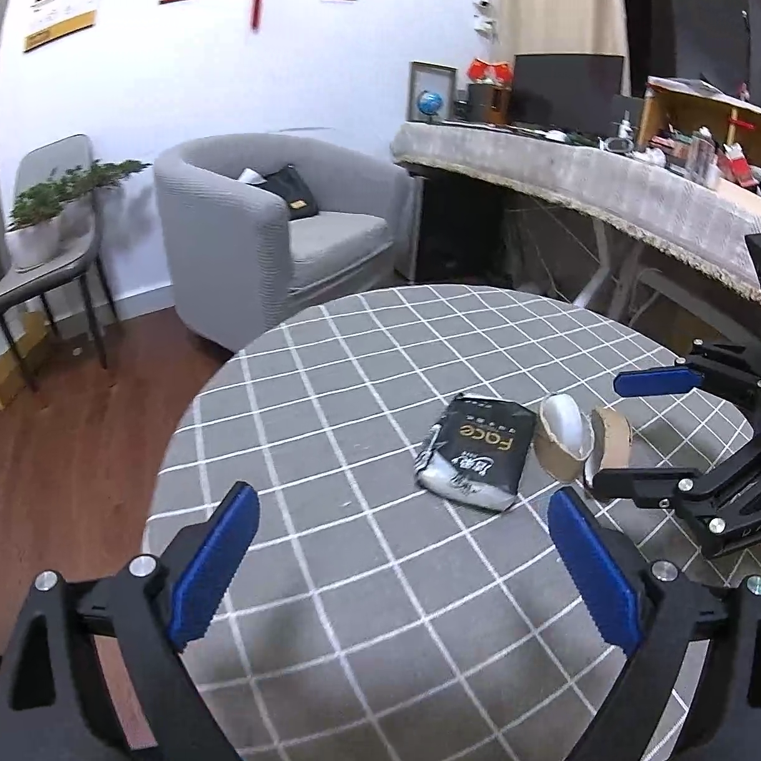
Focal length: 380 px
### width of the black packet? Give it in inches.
2.2 in

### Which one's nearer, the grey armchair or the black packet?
the black packet

